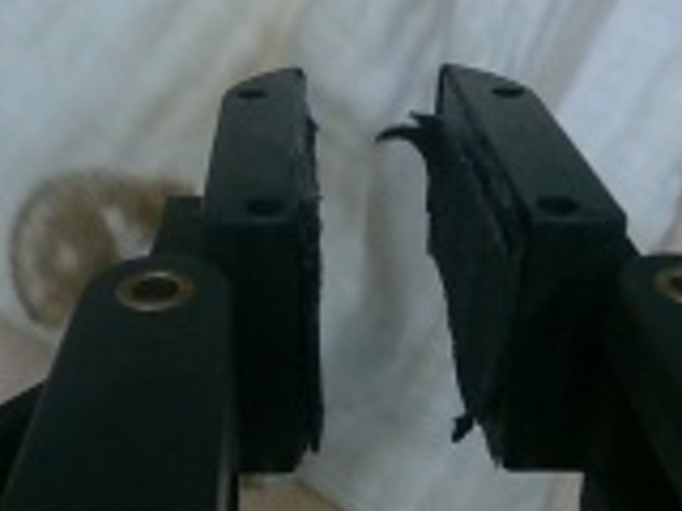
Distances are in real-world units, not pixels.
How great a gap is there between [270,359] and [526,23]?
104 millimetres

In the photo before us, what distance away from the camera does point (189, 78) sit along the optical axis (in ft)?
0.440

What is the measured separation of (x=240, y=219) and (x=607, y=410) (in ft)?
0.118

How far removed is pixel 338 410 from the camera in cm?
15.0

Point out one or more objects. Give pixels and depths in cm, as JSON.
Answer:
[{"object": "round brown stain", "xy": [74, 244], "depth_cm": 12.6}]

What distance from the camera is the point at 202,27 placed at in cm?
13.9

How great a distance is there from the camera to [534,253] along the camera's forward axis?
8.1 cm

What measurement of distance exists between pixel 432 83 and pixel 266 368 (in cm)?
8.9

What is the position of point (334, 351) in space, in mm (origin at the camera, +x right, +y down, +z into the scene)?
(-1, 15, 151)

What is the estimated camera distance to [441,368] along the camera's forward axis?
15.2 centimetres

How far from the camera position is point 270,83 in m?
0.110

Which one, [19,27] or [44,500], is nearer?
[44,500]

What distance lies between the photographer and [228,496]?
62 millimetres

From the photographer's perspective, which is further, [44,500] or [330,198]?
[330,198]

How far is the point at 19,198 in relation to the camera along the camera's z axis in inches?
4.99

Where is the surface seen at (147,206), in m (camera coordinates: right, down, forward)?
(-0.028, -0.007, 0.130)

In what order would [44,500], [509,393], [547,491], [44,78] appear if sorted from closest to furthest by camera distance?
[44,500], [509,393], [44,78], [547,491]

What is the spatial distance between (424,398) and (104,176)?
0.202 feet
